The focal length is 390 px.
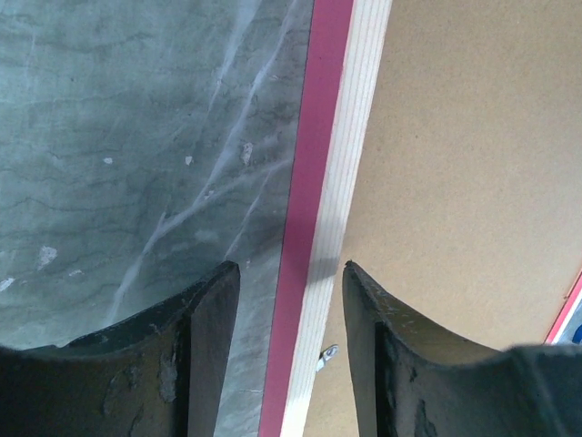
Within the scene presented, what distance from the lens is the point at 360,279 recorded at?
116 mm

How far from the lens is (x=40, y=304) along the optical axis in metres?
0.121

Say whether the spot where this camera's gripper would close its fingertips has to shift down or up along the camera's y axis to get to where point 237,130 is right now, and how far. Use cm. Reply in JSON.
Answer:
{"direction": "up", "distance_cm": 4.7}

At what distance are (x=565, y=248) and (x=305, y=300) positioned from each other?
257 mm

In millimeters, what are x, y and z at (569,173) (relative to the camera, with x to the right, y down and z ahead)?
(183, -30, 249)

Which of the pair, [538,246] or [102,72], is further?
[538,246]

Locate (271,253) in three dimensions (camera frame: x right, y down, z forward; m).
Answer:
(-0.008, 0.014, 0.160)

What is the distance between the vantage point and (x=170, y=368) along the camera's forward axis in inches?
3.07

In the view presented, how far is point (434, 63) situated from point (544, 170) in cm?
13.3

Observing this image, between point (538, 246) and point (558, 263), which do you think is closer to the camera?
point (538, 246)

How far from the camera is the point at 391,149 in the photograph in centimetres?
15.7

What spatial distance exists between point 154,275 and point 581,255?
14.05 inches

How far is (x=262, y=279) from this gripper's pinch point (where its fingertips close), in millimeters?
19

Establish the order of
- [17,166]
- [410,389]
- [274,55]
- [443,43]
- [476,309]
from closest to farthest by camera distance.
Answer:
[410,389] < [17,166] < [274,55] < [443,43] < [476,309]

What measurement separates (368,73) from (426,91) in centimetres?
3.7

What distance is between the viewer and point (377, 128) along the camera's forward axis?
14.8 centimetres

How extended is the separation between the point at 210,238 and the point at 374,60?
0.268ft

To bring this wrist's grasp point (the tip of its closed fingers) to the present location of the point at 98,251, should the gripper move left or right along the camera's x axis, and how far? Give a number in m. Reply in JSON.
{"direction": "left", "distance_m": 0.058}

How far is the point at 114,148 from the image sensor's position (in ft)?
0.367

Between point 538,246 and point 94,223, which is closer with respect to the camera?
point 94,223

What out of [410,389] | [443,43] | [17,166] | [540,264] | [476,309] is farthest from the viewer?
[540,264]

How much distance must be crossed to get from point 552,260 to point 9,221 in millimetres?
345

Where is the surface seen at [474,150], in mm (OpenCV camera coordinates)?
(88, -32, 184)

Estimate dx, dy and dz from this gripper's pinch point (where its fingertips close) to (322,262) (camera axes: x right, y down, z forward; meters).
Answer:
(0.014, -0.001, 0.006)

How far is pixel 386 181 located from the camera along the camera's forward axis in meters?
0.163

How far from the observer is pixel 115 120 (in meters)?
0.109

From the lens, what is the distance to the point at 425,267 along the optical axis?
0.209 m
